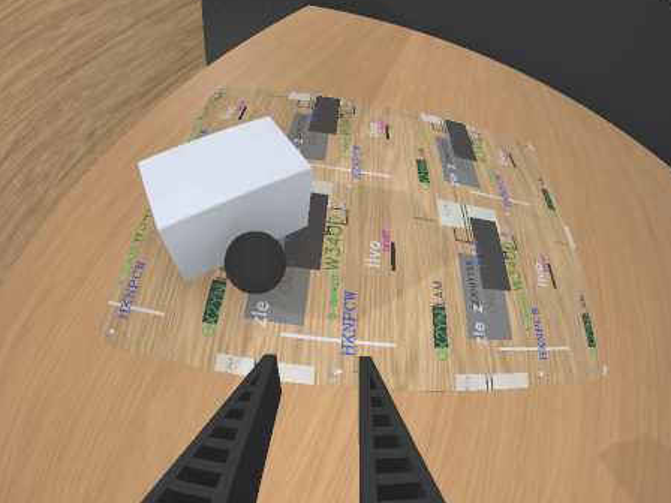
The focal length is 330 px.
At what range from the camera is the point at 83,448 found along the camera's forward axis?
0.490 feet

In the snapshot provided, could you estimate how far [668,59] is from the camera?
35.4cm

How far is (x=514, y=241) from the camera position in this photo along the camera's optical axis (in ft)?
0.952

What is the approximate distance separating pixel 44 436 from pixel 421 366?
0.283 m

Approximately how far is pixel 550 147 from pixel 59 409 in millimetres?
633

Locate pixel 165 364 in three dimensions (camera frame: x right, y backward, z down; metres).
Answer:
(-0.114, -0.194, 0.076)

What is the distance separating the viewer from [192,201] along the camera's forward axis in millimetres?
187

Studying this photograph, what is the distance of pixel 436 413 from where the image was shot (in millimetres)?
199

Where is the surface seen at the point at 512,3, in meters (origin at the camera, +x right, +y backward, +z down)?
(0.346, -0.456, -0.489)

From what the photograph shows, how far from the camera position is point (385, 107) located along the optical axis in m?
0.382

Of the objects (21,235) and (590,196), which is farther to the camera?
(21,235)

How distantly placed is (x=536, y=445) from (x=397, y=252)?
0.194 m

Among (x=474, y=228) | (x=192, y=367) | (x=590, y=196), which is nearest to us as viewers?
(x=192, y=367)

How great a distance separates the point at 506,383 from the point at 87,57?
812 millimetres

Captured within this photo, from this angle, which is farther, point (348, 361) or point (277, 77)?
point (277, 77)

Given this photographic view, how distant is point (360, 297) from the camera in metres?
0.240

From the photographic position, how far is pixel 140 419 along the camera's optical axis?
0.559 feet
